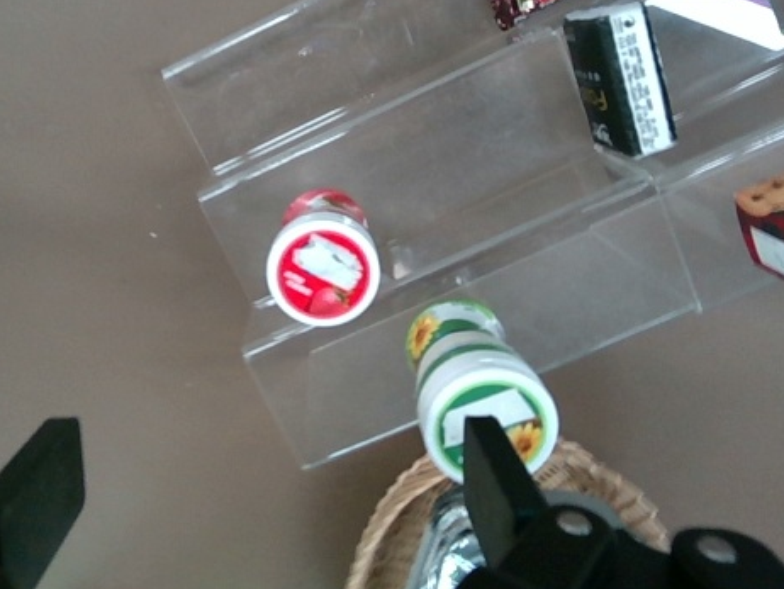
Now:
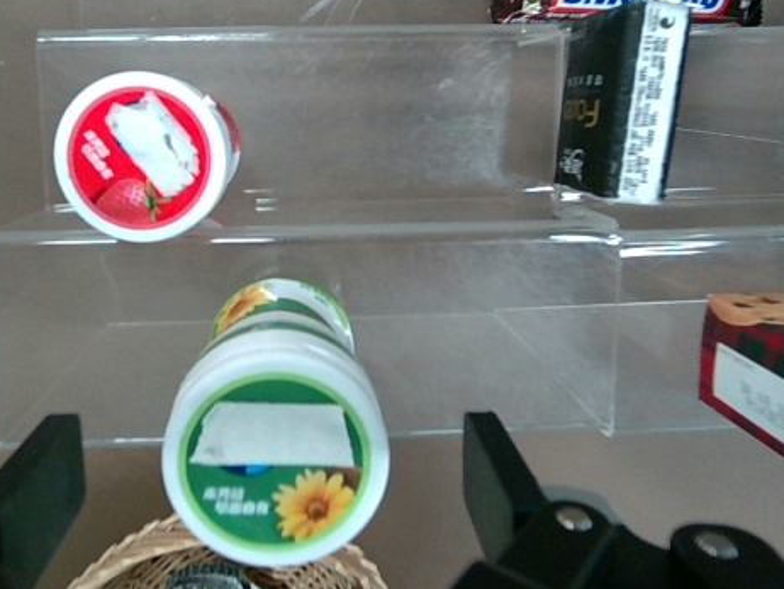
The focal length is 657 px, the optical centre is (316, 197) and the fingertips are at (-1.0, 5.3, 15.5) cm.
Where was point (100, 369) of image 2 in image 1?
[346, 400]
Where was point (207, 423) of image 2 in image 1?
[446, 425]
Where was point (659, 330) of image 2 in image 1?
[712, 222]
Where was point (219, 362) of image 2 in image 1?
[437, 389]
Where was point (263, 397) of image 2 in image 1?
[469, 400]
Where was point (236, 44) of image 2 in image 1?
[330, 146]
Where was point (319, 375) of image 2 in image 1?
[495, 377]
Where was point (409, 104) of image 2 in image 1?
[467, 132]
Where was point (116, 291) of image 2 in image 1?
[336, 350]
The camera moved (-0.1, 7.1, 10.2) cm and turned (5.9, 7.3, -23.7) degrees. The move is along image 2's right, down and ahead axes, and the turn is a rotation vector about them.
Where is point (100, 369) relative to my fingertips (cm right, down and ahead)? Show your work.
Same point in image 1: (346, 400)
Lens distortion: small
With the camera's turn undone = (346, 400) rotated by (-5.9, -7.3, 23.7) degrees = (161, 455)
Parallax in y = 455 - 369 = 86 px
Pixels from centre = 455 - 197 = 258 px
Depth = (focal length × move down - pixels from centre × move ahead) / parallax = (657 × 7.1 - 258 × 10.2) / 86 = (4664.7 - 2631.6) / 86 = 2033.1 / 86 = 23.6 cm
Right of the camera = (x - centre x) × depth / focal length = (100 - 316) × 23.6 / 657 = -7.8 cm
Down from the camera = (y - centre y) × depth / focal length = (369 - 197) × 23.6 / 657 = 6.2 cm
From the fingertips = (right, down, depth) - fingertips = (-7.8, 6.2, 23.6) - (-1.0, 5.3, 15.5) = (-6.8, 0.9, 8.1) cm
Is that point where the fingertips would close? no
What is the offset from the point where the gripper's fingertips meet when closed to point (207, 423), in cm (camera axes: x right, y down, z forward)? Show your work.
Same point in image 1: (446, 425)
Lens distortion: small
With the camera's turn undone = (446, 425) rotated by (-5.9, -7.3, 23.7) degrees = (247, 518)
Parallax in y = 518 - 423 = 95 px
Pixels from centre = 518 - 197 = 321 px
Depth = (focal length × move down - pixels from centre × move ahead) / parallax = (657 × 7.1 - 321 × 10.2) / 95 = (4664.7 - 3274.2) / 95 = 1390.5 / 95 = 14.6 cm
Right of the camera = (x - centre x) × depth / focal length = (207 - 316) × 14.6 / 657 = -2.4 cm
Down from the camera = (y - centre y) × depth / focal length = (423 - 197) × 14.6 / 657 = 5.0 cm
From the fingertips = (right, down, depth) - fingertips = (-2.4, 5.0, 14.6) - (-1.0, 5.3, 15.5) = (-1.4, -0.3, -0.9) cm
Is that point where the fingertips would close? yes
